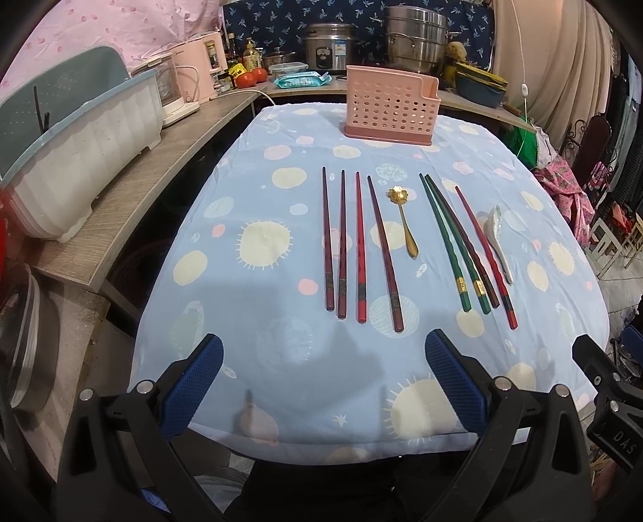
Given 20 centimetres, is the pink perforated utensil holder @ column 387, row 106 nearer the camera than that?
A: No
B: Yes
A

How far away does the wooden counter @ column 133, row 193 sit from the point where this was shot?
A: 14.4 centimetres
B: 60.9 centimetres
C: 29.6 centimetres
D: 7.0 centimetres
C

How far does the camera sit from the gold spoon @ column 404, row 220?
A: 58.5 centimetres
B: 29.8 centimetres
B

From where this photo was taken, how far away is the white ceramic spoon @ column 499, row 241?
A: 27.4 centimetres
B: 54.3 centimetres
A

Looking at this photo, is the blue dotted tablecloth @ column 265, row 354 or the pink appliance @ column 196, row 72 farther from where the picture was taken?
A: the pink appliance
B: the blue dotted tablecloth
A

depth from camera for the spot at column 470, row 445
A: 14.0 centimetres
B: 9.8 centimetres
A

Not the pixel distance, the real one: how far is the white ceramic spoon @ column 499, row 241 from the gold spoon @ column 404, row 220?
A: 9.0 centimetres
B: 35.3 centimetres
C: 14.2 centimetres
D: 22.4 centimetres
C

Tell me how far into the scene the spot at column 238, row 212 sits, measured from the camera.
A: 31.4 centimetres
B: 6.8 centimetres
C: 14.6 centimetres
A

